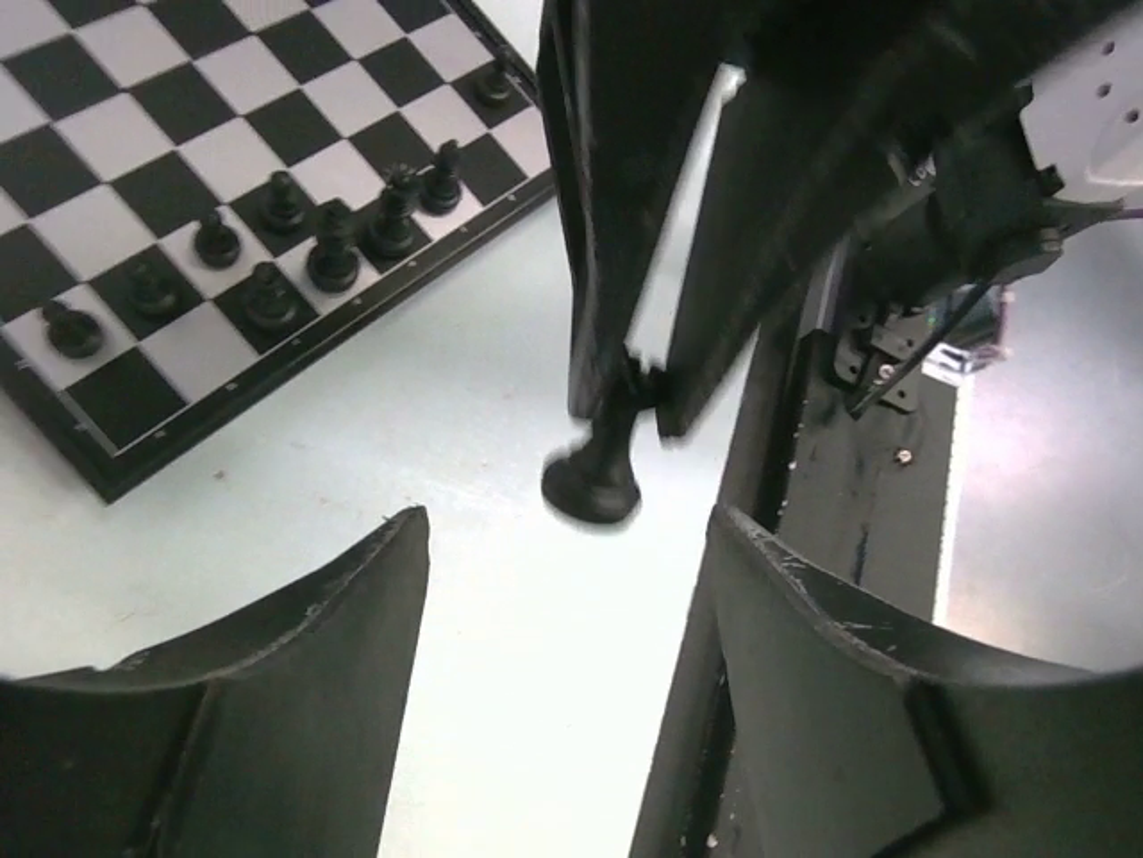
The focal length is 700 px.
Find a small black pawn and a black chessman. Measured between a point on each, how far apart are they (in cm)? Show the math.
Small black pawn: at (331, 263), depth ~ 32.9 cm
Black chessman: at (283, 213), depth ~ 33.5 cm
Gap across the image ~ 3.7 cm
Depth gap = 33.5 - 32.9 = 0.6 cm
Distance = sqrt(gap across the image**2 + depth gap**2) = sqrt(3.7**2 + 0.6**2) = 3.7 cm
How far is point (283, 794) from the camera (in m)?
0.080
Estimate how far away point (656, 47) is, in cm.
9.0
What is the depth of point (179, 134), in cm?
33.3
